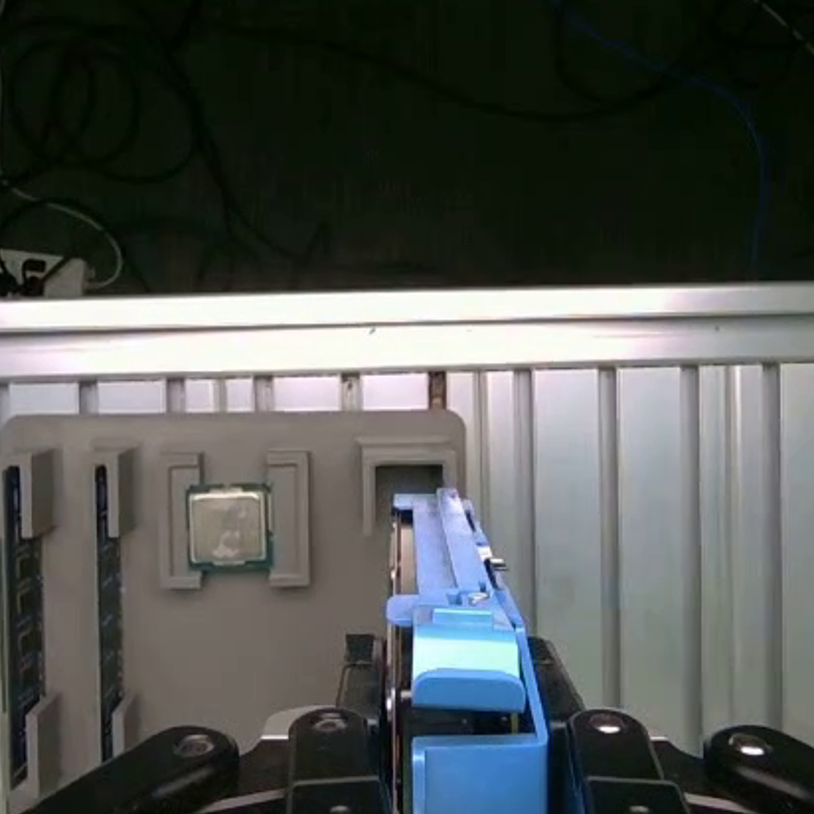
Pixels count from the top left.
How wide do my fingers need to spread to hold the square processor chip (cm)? 3.6 centimetres
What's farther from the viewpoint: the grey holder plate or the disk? the grey holder plate
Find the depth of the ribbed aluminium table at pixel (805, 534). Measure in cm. 37.1 centimetres
